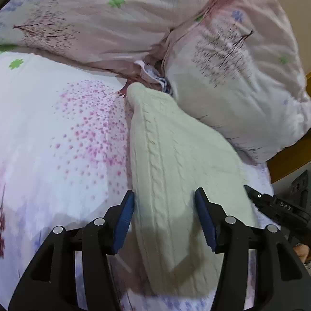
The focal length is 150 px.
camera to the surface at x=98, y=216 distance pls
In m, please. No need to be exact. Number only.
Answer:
0.11
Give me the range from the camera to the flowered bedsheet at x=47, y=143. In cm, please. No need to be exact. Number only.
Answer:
11
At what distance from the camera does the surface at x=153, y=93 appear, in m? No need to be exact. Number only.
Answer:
0.20
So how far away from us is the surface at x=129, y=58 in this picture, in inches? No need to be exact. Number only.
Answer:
8
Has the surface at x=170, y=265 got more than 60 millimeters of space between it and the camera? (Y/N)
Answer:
Y
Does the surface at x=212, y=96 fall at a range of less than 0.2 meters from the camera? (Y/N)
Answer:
N
